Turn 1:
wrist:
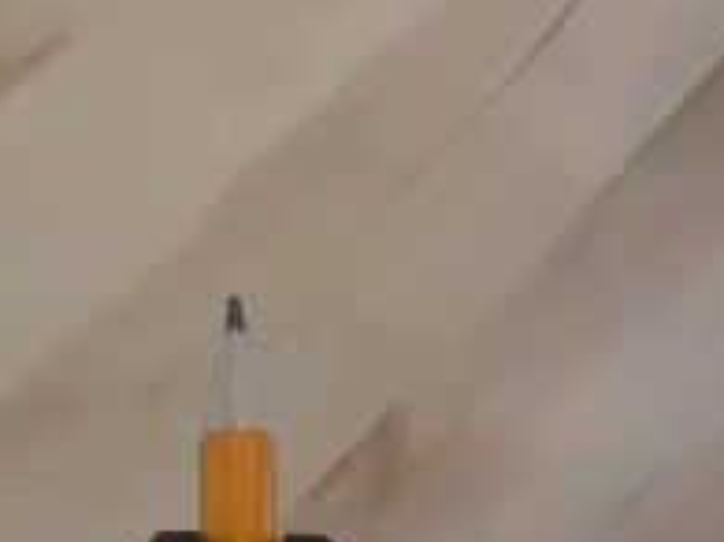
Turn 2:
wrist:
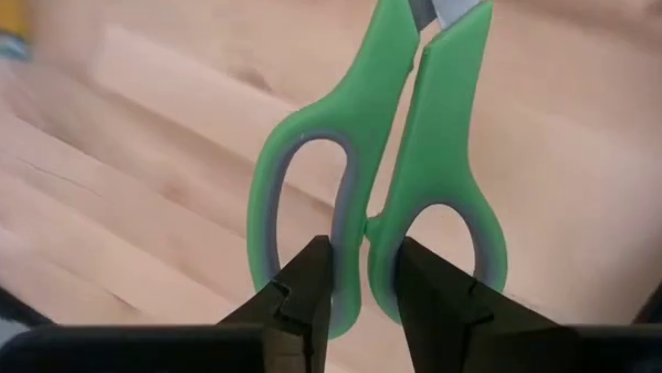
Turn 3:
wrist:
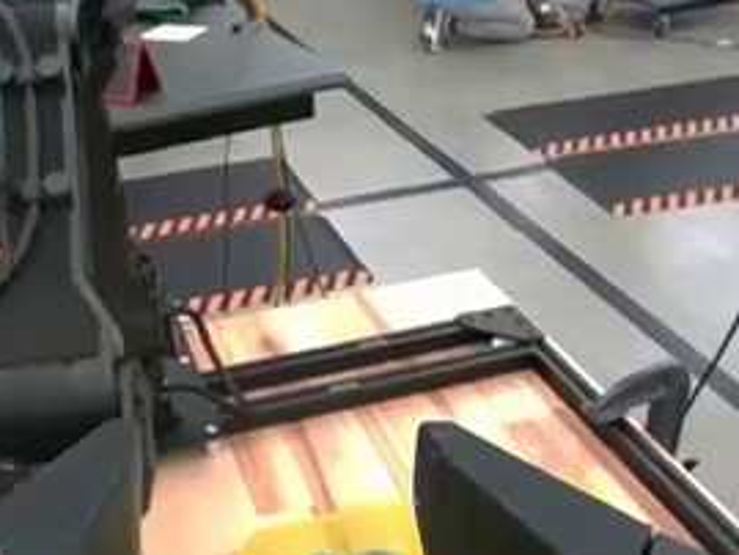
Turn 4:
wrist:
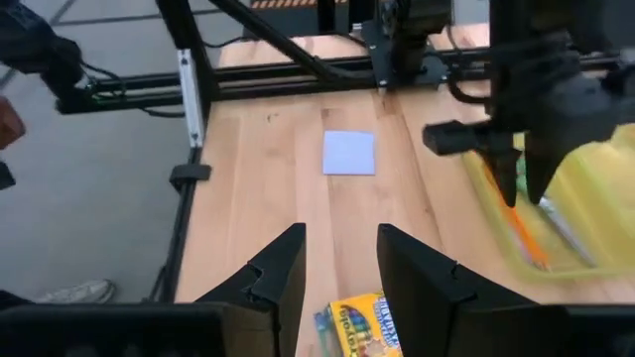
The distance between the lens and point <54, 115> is 182.2 cm.
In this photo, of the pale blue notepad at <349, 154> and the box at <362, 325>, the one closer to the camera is the box.
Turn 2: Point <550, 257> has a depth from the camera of 17.9 cm.
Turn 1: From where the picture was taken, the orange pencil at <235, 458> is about 10.7 cm away.
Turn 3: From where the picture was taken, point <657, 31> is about 485.4 cm away.
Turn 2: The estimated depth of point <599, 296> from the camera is 17.7 cm.
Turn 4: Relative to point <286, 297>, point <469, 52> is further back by 54.4 cm.
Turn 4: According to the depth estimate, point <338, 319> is 34.1 cm from the camera.
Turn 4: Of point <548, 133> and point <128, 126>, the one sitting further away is point <128, 126>.
